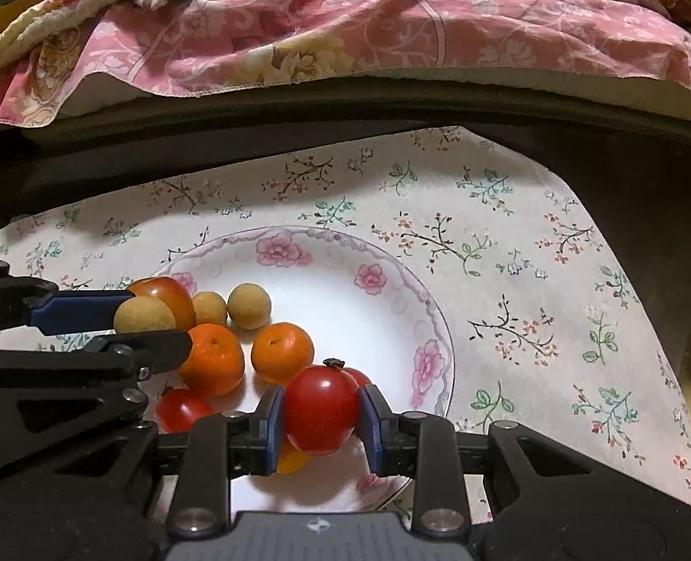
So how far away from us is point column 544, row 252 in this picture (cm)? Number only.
27.3

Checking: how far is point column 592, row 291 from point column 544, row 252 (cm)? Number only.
4.5

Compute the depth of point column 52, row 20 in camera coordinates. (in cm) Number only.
25.6

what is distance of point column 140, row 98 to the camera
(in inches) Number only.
12.6

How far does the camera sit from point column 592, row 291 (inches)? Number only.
9.8

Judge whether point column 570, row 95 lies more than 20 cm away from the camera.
yes

